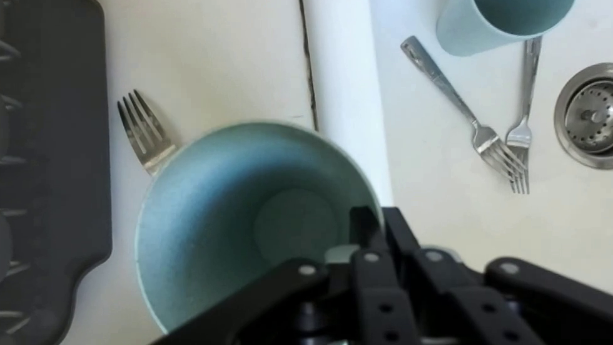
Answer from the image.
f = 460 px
**Question:** How distant is pixel column 536, row 248 from the gray cup at column 216, row 208 (inches)?
**Answer:** 15.9 inches.

**Question:** Which is the more faraway one, the sink at column 591, row 227 or the gray cup at column 216, row 208?
**Answer:** The sink.

**Question:** Calculate the distance from pixel column 147, row 101 to the sink at column 591, row 227. [inches]
**Answer:** 18.1 inches.

**Question:** What's the distance to pixel column 453, row 151 from the camera position (inches)?
**Answer:** 19.5 inches.

**Question:** Pixel column 264, row 96 — depth (inches)?
**Answer:** 12.5 inches.

**Question:** the depth at pixel column 11, row 272 (inches)?
**Answer:** 9.3 inches.

**Question:** Estimate the distance that separates pixel column 474, row 90 and pixel column 195, row 228. [inches]
**Answer:** 15.6 inches.

**Question:** how far pixel column 264, row 96 from pixel column 453, row 151
[inches]
**Answer:** 10.2 inches.

